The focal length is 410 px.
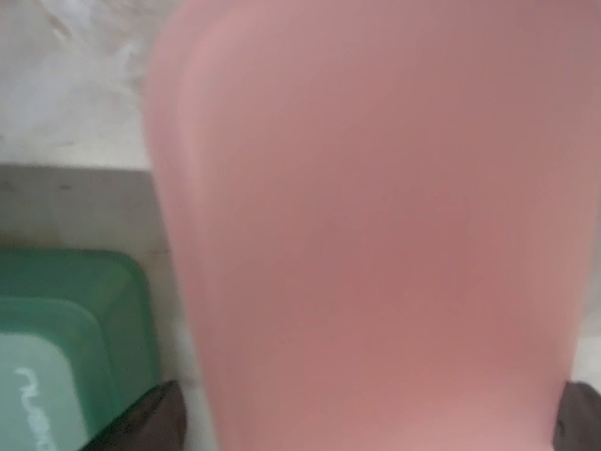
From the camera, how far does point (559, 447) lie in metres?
0.10

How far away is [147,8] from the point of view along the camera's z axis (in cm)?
8.1

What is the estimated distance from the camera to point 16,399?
96 millimetres

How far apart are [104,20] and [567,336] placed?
128mm

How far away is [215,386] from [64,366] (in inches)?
1.51

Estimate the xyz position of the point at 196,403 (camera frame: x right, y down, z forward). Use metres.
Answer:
(-0.027, 0.046, 0.128)

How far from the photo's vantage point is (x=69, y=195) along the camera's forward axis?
10.3 centimetres

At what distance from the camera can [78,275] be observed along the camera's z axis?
101 millimetres

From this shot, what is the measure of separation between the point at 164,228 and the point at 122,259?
0.50 inches

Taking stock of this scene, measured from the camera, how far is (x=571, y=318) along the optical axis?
99 millimetres

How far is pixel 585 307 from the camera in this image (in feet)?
0.32

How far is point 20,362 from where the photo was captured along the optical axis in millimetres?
91

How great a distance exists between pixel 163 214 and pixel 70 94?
3.0cm

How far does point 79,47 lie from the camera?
8.7 centimetres

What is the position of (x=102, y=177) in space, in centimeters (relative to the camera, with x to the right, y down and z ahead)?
(-4.3, -1.1, 10.0)

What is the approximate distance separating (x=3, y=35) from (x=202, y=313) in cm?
6.9

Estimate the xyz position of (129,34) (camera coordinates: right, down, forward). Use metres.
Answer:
(-0.033, -0.036, 0.084)

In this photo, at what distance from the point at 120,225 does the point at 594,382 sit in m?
0.13
